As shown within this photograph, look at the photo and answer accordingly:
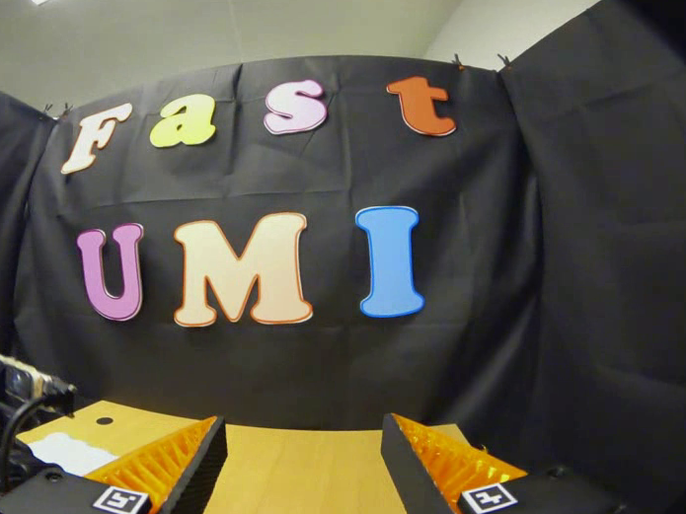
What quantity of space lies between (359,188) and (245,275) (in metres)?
0.413

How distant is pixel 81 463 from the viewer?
382mm

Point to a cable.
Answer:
[7, 446]

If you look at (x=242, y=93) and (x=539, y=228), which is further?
(x=242, y=93)

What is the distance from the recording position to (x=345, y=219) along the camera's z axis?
2.798ft

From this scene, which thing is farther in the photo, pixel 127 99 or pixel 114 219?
pixel 127 99

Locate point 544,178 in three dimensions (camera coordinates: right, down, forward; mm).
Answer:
(609, -281, 790)

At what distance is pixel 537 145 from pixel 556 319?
58.5 cm

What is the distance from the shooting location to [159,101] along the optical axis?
941 millimetres

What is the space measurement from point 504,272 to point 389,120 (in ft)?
2.015

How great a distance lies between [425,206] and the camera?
0.852 metres

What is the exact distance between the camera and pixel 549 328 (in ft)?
2.470

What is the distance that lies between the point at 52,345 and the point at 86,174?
2.477 ft

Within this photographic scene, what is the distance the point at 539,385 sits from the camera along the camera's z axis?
74.1 cm

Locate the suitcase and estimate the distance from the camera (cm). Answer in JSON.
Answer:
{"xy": [69, 452], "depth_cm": 40.6}

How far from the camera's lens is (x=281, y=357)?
79.6cm

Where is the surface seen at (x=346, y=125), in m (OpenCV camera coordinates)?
(0.023, -0.462, 0.911)

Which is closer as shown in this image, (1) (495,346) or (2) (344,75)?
(1) (495,346)

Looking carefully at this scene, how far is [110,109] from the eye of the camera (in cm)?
94.1
